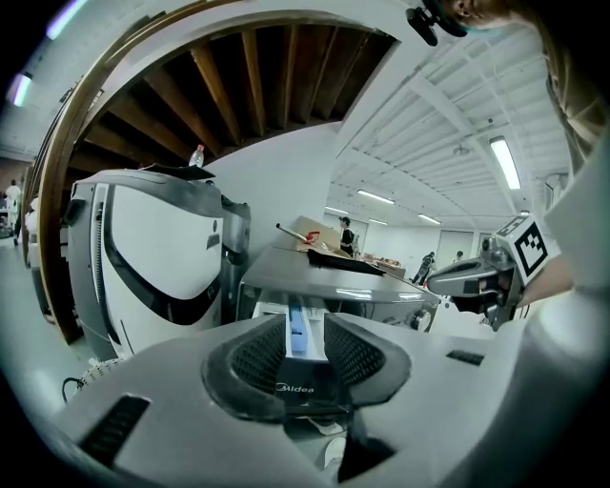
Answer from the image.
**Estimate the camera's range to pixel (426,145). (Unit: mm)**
Looking through the camera, pixel (426,145) is about 1523 mm away.

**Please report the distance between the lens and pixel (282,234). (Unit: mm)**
Pixel (282,234) is at a depth of 1652 mm.

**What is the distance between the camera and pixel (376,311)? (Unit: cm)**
Pixel (376,311) has a depth from the camera of 29.0 cm.

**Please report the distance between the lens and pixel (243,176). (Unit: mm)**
Relative to the camera, pixel (243,176) sits at a depth of 1431 mm.

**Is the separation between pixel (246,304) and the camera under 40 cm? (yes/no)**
Yes.

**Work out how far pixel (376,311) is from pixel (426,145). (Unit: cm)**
Pixel (376,311) and pixel (426,145) are 261.8 cm apart.

